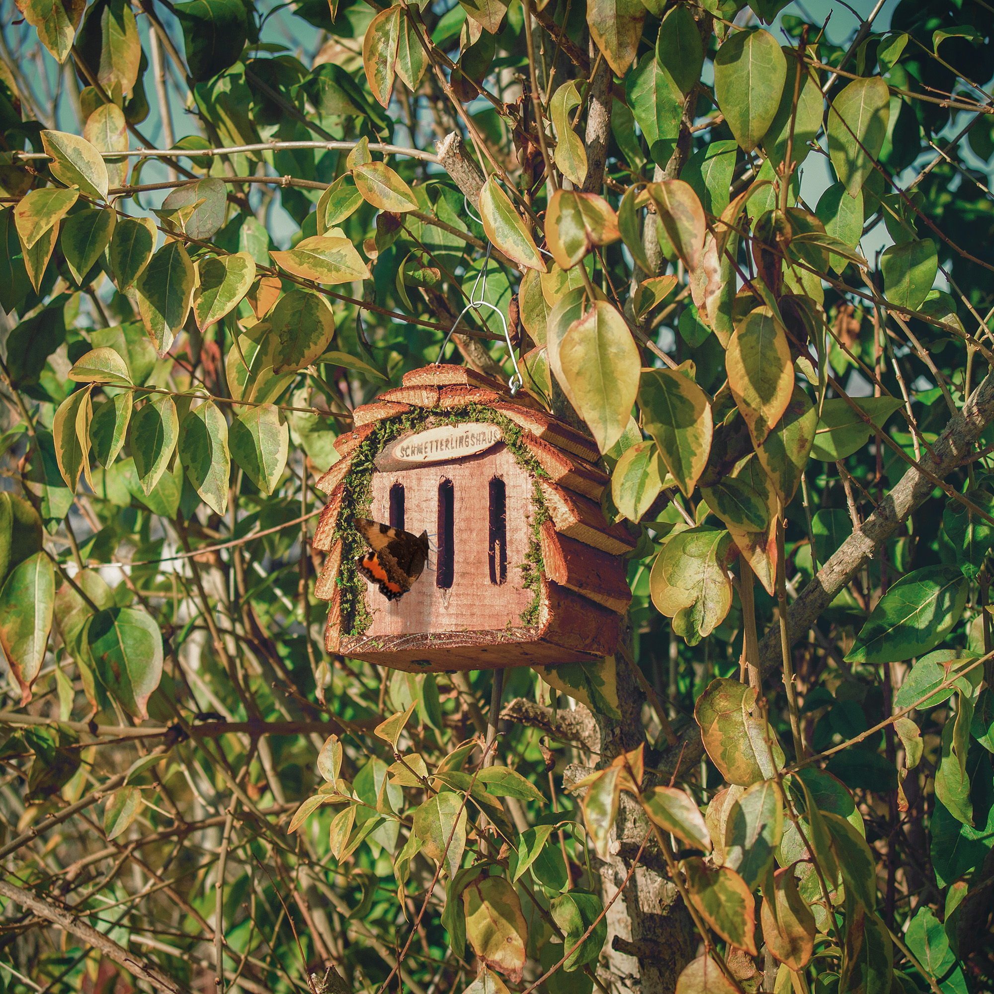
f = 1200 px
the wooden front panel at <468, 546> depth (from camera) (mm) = 480
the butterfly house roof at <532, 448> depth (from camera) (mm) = 467
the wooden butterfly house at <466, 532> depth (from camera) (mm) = 482
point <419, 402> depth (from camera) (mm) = 489
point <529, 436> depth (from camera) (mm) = 469
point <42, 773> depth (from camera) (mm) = 650
